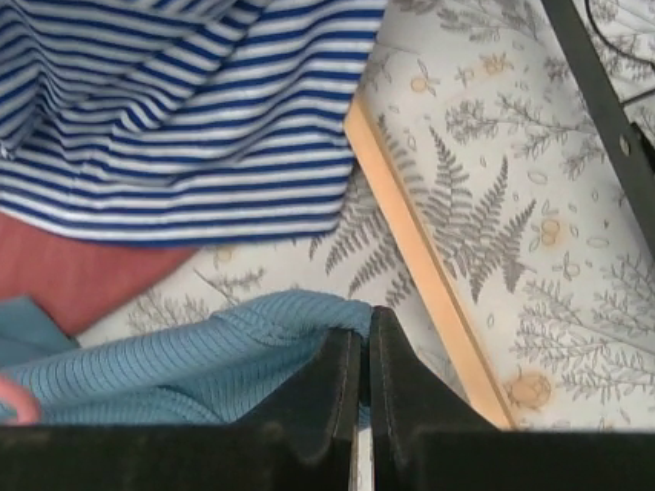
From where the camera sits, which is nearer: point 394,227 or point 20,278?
point 394,227

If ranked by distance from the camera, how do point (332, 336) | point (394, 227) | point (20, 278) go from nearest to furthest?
point (332, 336) < point (394, 227) < point (20, 278)

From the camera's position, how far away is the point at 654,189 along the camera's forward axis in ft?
0.756

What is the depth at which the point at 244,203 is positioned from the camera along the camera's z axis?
33.5cm

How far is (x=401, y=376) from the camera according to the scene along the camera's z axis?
96 millimetres

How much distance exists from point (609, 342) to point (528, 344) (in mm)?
39

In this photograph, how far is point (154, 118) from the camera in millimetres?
328

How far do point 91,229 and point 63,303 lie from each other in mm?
48

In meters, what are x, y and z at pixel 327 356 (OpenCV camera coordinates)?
(0.000, 0.020, 0.107)

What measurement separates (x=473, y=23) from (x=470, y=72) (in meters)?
0.029

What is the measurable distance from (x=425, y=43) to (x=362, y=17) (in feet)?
0.230

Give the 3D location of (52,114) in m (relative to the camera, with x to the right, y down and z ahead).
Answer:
(-0.154, -0.074, 0.349)

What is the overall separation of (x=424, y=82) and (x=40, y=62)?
201 mm

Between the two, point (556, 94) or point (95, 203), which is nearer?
point (556, 94)

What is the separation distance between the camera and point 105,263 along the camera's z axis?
35.6 cm

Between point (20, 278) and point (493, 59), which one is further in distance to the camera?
point (20, 278)

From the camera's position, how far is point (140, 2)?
229 mm

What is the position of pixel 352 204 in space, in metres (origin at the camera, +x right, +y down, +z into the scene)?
(0.014, -0.022, 0.332)

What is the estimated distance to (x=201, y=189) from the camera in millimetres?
338

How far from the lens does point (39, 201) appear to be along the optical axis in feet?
1.207

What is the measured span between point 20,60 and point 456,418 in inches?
12.09

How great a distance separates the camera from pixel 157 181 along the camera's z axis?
1.121 ft

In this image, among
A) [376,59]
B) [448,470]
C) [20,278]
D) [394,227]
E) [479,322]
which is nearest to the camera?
[448,470]
